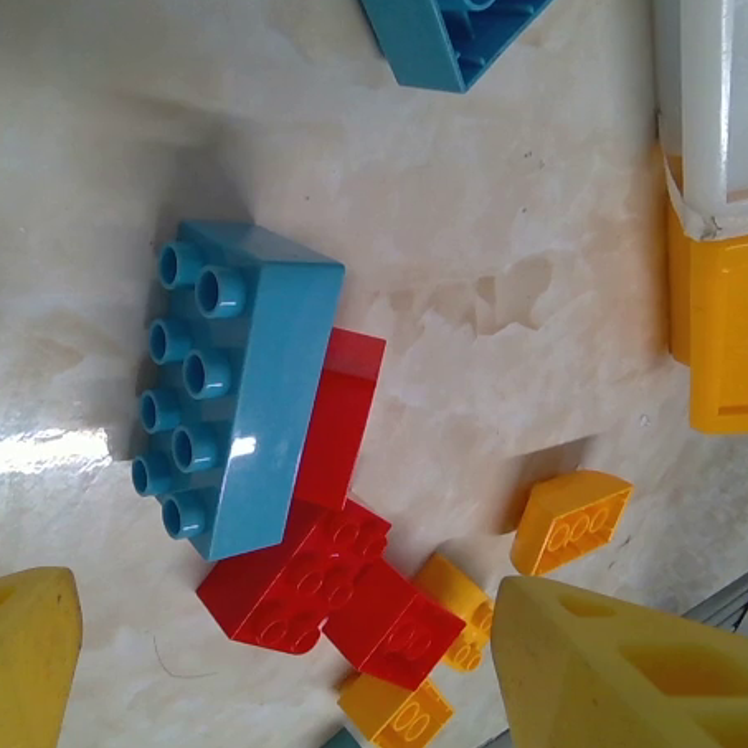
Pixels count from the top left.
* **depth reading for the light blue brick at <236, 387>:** 11.9 centimetres
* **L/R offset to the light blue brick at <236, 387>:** left by 0.9 centimetres
